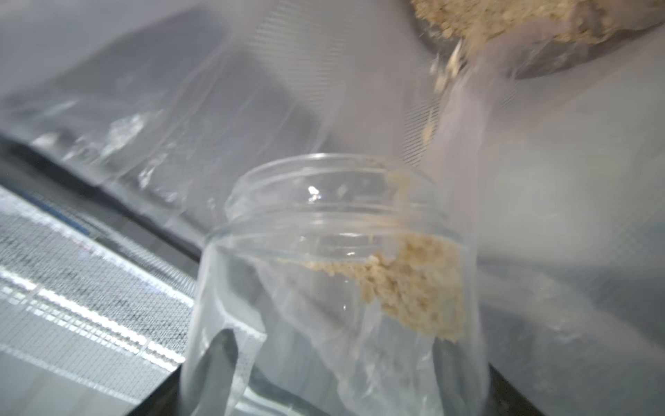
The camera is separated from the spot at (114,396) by 32.4 cm.
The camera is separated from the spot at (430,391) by 14.7 cm.
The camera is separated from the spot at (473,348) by 22.2 cm.
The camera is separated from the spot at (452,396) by 8.1 cm.
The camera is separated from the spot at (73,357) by 31.2 cm.
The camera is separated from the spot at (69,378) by 30.9 cm.
